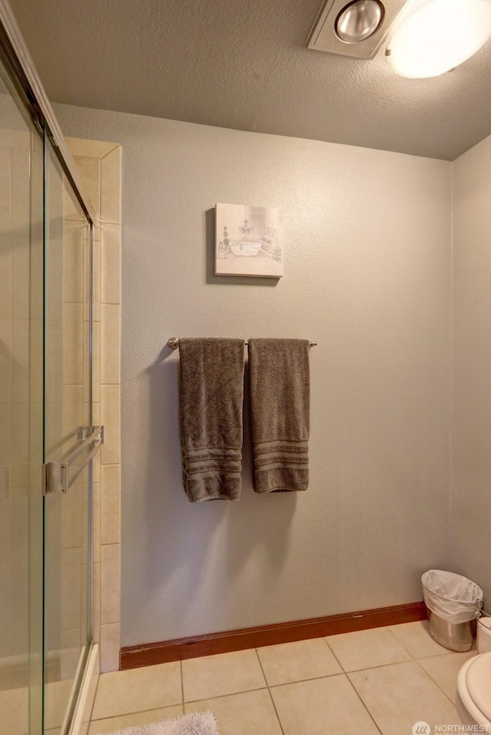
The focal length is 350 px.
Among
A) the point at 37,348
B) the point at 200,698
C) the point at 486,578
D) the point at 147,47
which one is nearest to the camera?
the point at 37,348

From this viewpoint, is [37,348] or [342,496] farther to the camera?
[342,496]

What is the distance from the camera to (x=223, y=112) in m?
1.34

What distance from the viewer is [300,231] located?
59.5 inches

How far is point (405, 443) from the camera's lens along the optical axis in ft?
5.43

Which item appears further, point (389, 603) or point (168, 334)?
point (389, 603)

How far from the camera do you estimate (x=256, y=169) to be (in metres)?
1.46

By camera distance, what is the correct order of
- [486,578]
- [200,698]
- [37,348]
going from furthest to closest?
1. [486,578]
2. [200,698]
3. [37,348]

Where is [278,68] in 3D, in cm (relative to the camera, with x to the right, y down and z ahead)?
(11, -98, 113)

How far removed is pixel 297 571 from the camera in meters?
1.55

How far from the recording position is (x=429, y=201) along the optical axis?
1.66 m

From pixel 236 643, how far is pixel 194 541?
474 mm

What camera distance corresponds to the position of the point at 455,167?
5.48ft

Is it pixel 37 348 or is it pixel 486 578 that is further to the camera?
pixel 486 578

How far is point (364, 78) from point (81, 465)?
154cm

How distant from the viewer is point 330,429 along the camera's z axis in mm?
1566

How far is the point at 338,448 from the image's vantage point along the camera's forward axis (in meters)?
1.58

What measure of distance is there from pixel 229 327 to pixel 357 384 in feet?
2.11

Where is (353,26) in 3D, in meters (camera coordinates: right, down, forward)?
(0.31, -0.97, 0.98)

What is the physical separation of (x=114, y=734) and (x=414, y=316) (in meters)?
1.94

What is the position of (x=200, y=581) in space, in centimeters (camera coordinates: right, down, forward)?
(-19, 89, 145)

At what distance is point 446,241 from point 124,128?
153cm

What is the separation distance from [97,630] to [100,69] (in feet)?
6.59
